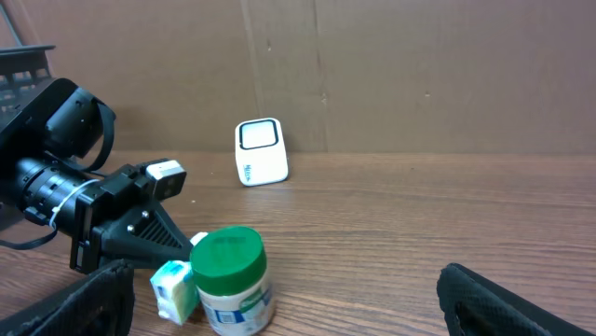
To reach the container at (228, 257), the hand has to go left.
The along-axis distance from the fingertips to the container at (228, 257) works out to 13.3 cm.
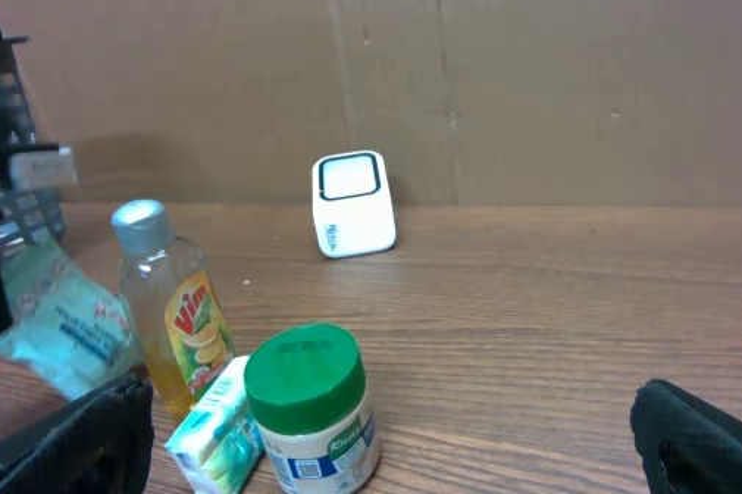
To reach the yellow bottle at (178, 319), the hand has to go left.
The along-axis distance from the fingertips to the yellow bottle at (178, 319) works out to 18.3 cm.
